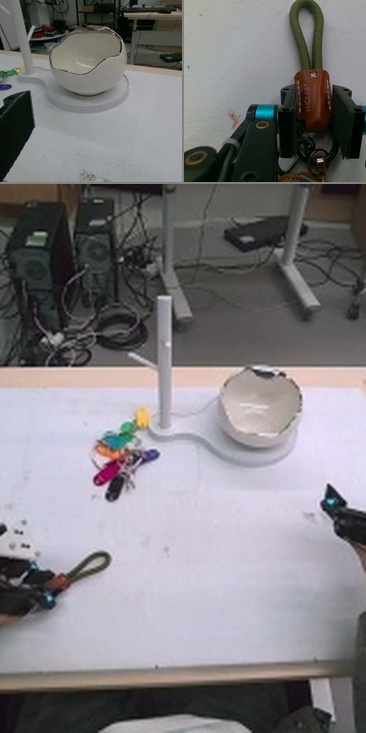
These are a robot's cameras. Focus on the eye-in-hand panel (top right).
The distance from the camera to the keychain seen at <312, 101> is 0.086 m.
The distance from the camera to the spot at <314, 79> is 0.090 m.
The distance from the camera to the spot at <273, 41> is 0.129 m.
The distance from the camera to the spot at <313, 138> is 0.101 m.
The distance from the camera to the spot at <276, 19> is 0.135 m.
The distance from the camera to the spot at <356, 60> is 0.117 m.
